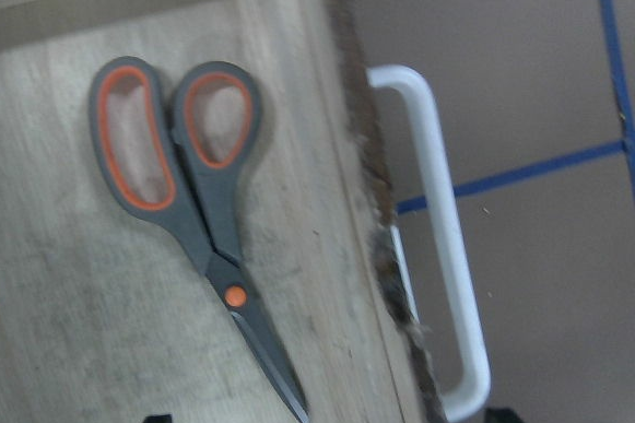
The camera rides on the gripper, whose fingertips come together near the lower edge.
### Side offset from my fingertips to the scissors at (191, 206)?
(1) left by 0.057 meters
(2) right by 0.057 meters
(1)

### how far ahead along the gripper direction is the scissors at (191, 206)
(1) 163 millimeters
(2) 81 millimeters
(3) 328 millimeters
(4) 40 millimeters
(2)

